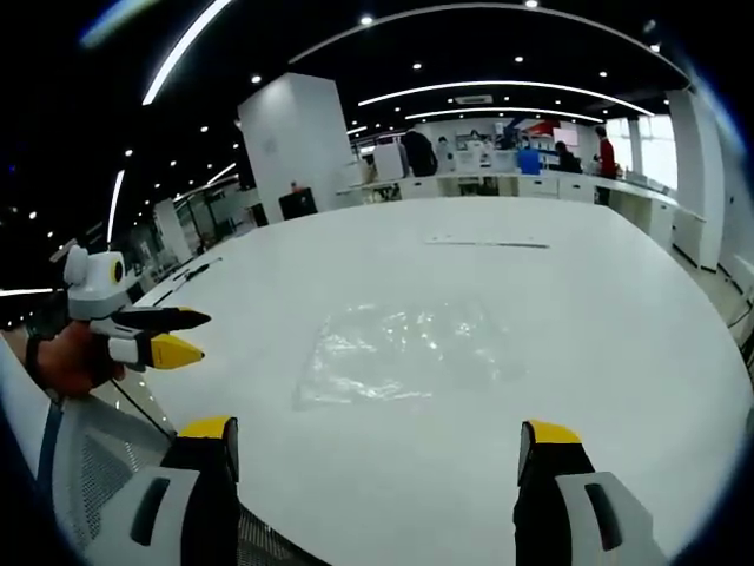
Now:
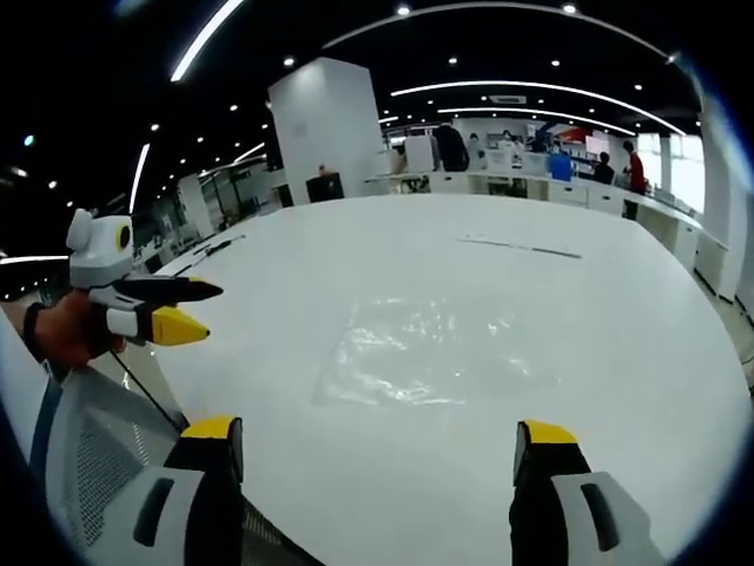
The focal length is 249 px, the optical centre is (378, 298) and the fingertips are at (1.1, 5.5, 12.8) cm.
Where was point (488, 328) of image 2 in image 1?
[458, 325]
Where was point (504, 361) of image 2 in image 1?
[474, 354]
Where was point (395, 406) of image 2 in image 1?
[367, 403]
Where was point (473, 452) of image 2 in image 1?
[447, 441]
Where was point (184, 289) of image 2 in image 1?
[175, 318]
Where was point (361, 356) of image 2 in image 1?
[335, 361]
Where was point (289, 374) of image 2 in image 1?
[270, 384]
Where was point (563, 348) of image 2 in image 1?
[534, 337]
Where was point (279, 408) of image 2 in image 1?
[263, 416]
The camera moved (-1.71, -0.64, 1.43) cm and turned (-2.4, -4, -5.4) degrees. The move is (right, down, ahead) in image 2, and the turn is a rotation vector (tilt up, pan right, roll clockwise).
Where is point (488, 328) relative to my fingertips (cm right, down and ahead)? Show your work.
In image 1: (458, 325)
Lens distortion: too large to triangulate
Depth by eye ≈ 28.0 cm
Right of the camera ≈ 13.4 cm
Down from the camera ≈ 3.7 cm
Offset = (right, down, depth) - fingertips = (13.4, 3.7, 28.0) - (1.1, 5.5, 12.8) = (12.3, -1.8, 15.2) cm
Would closing now pinch that exact spot? no
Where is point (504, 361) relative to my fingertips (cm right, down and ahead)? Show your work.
In image 1: (474, 354)
Lens distortion: too large to triangulate
Depth by eye ≈ 23.2 cm
Right of the camera ≈ 13.3 cm
Down from the camera ≈ 6.7 cm
Offset = (right, down, depth) - fingertips = (13.3, 6.7, 23.2) - (1.1, 5.5, 12.8) = (12.2, 1.2, 10.4) cm
Would closing now pinch that exact spot? no
